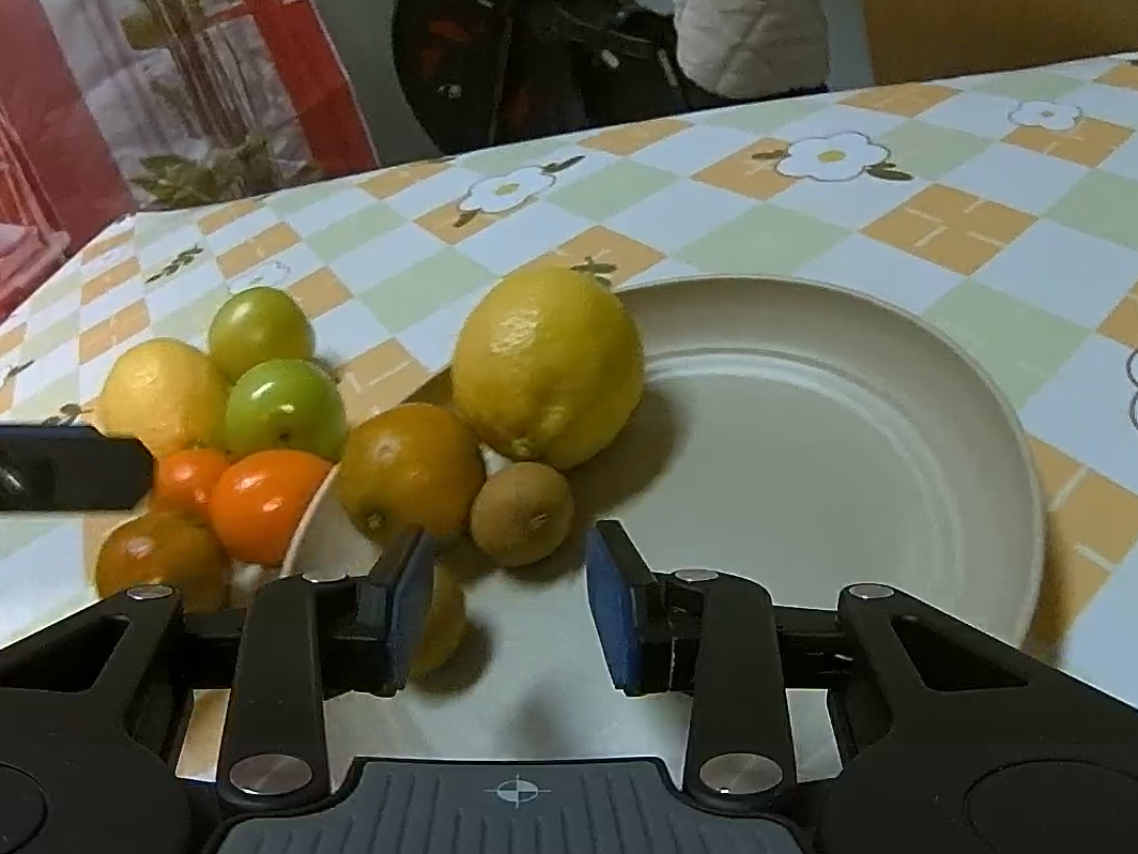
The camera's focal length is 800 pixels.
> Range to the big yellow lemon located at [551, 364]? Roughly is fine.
The camera is 21 centimeters from the big yellow lemon located at [551, 364].
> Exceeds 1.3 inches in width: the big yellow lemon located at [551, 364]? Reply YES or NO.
YES
